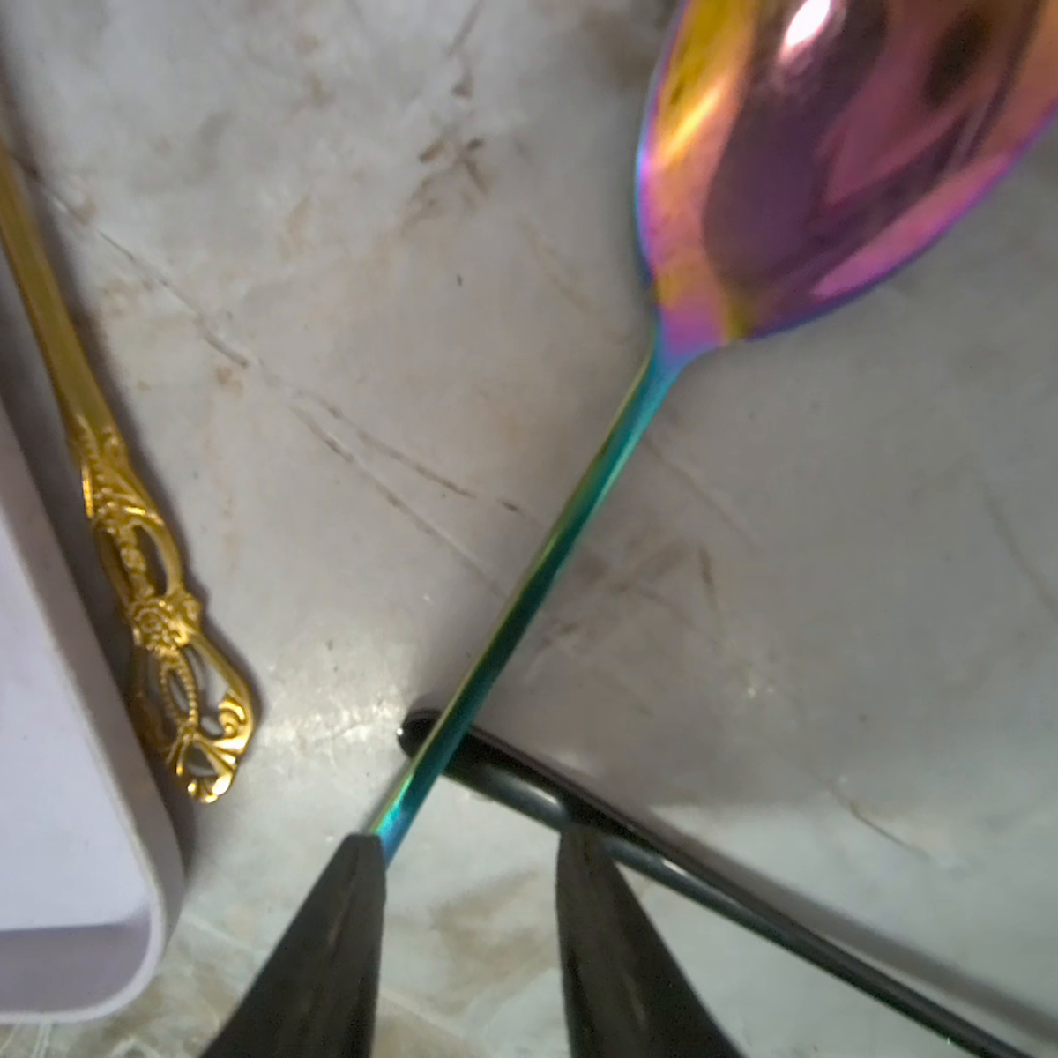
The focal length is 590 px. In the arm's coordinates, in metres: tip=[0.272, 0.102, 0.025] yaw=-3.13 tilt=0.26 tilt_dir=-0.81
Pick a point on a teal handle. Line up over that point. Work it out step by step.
Teal handle: at (428, 762)
Going straight down, the gripper lands at: (489, 803)
Gap right in the image: about -0.011 m
Gap up in the image: about 0.009 m
Image right, in the arm's axes = (cos(yaw), sin(yaw)) = (cos(-3.13), sin(-3.13)) = (-1.000, -0.012)
Image up, in the arm's axes = (-sin(yaw), cos(yaw)) = (0.012, -1.000)
Move = gap right * image right + gap up * image up = -0.011 * (-1.000, -0.012) + 0.009 * (0.012, -1.000) = (0.011, -0.009) m
Goal = tip + move = (0.272, 0.102) + (0.011, -0.009) = (0.283, 0.093) m
Length of the move = sqrt(0.011^2 + (-0.009)^2) = 0.014 m
Already lined up (within 0.02 m)? 0.014 < 0.02, so yes
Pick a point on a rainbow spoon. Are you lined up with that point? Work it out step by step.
Rainbow spoon: at (834, 119)
Going straight down, the gripper lands at: (489, 803)
Gap right in the image: about 0.035 m
Gap up in the image: about 0.095 m
Image right, in the arm's axes = (cos(yaw), sin(yaw)) = (cos(-3.13), sin(-3.13)) = (-1.000, -0.012)
Image up, in the arm's axes = (-sin(yaw), cos(yaw)) = (0.012, -1.000)
Move = gap right * image right + gap up * image up = 0.035 * (-1.000, -0.012) + 0.095 * (0.012, -1.000) = (-0.034, -0.095) m
Goal = tip + move = (0.272, 0.102) + (-0.034, -0.095) = (0.238, 0.007) m
Length of the move = sqrt((-0.034)^2 + (-0.095)^2) = 0.101 m
Lined up (within 0.02 m)? 0.101 >= 0.02, so no
